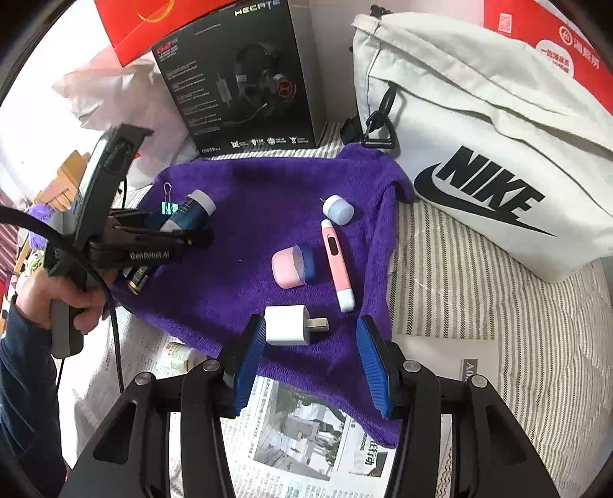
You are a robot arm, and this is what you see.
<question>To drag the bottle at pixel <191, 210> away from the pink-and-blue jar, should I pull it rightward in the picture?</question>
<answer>No</answer>
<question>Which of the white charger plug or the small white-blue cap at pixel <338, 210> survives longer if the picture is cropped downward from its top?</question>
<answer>The white charger plug</answer>
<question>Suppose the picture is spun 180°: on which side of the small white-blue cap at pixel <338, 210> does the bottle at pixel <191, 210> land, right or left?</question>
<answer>Right</answer>
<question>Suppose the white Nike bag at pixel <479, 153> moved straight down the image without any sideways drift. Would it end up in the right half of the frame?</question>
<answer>Yes</answer>
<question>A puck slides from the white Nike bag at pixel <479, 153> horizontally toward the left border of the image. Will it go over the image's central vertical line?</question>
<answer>Yes</answer>
